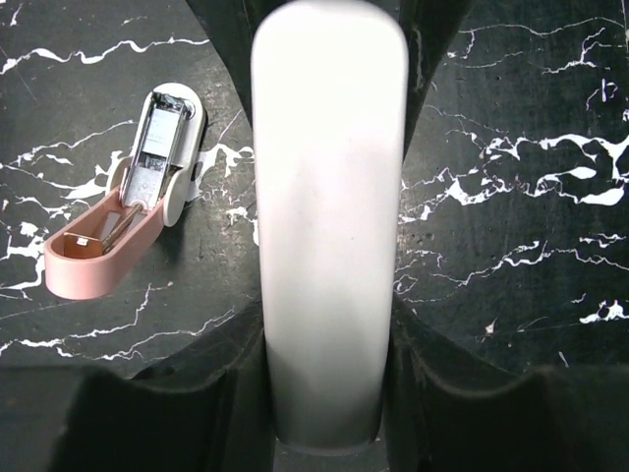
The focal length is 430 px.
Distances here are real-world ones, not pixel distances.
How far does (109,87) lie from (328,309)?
17.9cm

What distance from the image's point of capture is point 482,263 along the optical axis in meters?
0.220

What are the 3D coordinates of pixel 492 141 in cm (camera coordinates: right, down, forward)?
(9.5, -5.0, 22.1)

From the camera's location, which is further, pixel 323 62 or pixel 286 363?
pixel 286 363

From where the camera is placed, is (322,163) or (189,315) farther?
(189,315)

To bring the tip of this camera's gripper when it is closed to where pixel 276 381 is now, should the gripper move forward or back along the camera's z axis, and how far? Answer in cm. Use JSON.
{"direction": "back", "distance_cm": 4.9}

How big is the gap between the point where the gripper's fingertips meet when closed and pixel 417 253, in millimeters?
84

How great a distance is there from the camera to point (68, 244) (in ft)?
0.476

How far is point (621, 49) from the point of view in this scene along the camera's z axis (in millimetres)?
227

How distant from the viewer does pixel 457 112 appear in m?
0.220

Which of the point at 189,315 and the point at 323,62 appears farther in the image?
the point at 189,315

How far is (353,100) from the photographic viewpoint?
75 mm

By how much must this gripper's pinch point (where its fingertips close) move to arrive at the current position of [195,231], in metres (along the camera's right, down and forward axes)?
(-0.064, -0.021, 0.062)

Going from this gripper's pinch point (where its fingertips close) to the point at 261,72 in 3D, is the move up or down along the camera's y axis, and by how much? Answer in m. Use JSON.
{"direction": "up", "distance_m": 0.048}

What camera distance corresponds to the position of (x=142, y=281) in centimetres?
20.9

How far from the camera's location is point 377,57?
7.3cm

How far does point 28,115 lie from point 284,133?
18.6cm

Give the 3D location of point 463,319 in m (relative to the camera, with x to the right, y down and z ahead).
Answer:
(0.078, 0.044, 0.219)

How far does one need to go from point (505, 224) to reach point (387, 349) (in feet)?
0.504

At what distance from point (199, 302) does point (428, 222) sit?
122 mm

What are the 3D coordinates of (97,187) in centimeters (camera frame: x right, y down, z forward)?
(-10.3, -2.3, 20.8)

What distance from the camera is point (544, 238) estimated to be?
0.222 m

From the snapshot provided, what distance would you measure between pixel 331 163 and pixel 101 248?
0.338ft

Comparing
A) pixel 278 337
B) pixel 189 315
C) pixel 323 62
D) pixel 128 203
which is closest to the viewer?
pixel 323 62

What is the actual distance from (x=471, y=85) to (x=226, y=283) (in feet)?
0.536

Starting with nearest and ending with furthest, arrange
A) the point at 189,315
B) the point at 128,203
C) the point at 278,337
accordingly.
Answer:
the point at 278,337 → the point at 128,203 → the point at 189,315

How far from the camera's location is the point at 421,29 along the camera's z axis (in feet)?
0.285
